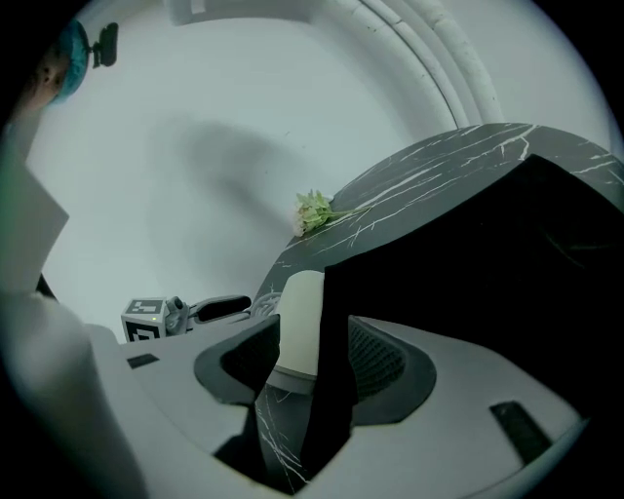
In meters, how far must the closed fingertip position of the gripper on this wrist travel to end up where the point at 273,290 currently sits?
0.268

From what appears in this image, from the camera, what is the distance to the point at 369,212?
0.930ft

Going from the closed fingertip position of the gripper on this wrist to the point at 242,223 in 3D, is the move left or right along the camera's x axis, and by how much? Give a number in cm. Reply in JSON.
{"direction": "left", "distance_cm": 22.7}

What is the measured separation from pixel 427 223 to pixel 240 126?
1.934 feet

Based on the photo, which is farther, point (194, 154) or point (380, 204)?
point (194, 154)

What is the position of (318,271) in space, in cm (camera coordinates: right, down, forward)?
(1.2, 4.4, 27.4)

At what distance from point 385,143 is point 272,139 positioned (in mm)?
512

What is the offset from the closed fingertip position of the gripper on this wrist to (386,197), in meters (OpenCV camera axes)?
(0.160, -0.157, 0.168)

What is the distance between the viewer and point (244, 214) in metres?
0.461

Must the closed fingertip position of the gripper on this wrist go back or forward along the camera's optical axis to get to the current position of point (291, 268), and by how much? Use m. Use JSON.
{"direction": "forward", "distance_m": 0.262}

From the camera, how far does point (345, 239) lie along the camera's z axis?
28.2 centimetres

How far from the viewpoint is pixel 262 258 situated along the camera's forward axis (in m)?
0.510

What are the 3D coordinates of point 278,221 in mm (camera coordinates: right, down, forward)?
(-118, -92, 504)

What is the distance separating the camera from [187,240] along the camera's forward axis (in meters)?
0.410

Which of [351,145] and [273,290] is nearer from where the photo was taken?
[273,290]

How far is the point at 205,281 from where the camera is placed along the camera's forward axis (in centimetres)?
45.5

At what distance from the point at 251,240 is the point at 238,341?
0.462m

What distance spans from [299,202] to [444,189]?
0.383 metres

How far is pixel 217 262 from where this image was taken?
460mm

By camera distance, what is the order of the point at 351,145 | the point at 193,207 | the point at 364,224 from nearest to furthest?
the point at 364,224
the point at 193,207
the point at 351,145

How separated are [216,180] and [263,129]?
0.238 m

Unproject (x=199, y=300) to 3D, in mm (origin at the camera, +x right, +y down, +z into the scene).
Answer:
(-424, 199, 459)

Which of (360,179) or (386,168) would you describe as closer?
(386,168)

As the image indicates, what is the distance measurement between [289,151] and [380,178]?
0.324 m

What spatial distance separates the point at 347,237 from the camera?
282 millimetres

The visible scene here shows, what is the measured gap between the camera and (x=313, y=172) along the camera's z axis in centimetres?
50.2

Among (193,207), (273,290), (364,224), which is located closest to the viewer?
(364,224)
